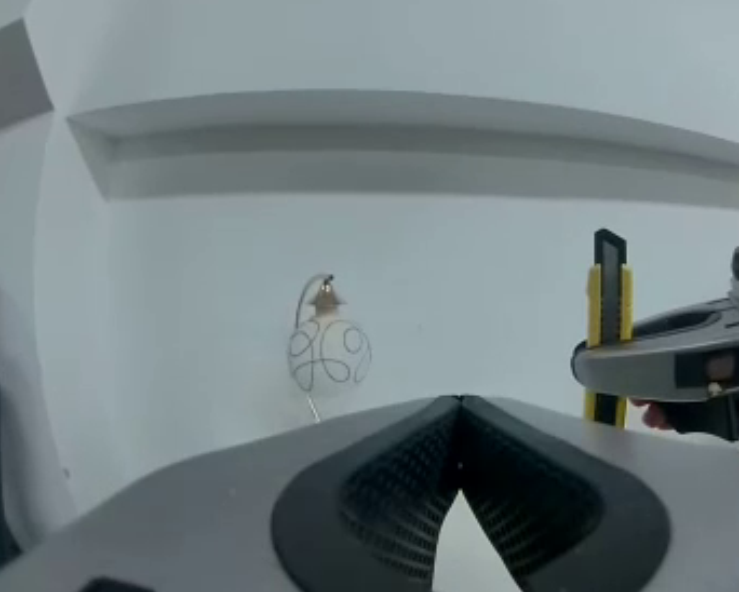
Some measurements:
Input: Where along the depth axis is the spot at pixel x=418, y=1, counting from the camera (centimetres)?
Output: 45.1 centimeters
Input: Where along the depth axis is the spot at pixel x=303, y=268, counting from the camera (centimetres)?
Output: 68.0 centimeters
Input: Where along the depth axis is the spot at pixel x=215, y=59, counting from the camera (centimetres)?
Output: 49.3 centimeters
